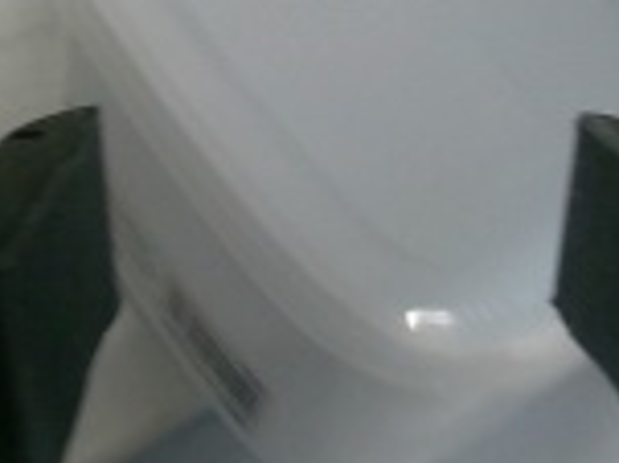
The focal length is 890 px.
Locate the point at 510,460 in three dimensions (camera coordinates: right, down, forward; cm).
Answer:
(4.3, 4.9, 19.4)

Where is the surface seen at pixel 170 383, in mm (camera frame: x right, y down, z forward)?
(-26, 28, 166)

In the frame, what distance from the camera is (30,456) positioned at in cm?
7.8

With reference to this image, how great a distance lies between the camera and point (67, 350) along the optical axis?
0.09 meters

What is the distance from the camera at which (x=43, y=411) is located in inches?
3.17

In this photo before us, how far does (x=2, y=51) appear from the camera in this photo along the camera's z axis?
0.672 feet

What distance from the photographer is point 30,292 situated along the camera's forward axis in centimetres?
7.8

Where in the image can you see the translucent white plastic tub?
(436, 96)

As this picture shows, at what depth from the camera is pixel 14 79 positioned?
0.659 feet

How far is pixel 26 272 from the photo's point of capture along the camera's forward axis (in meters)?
0.08

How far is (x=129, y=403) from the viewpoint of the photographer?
6.39 inches
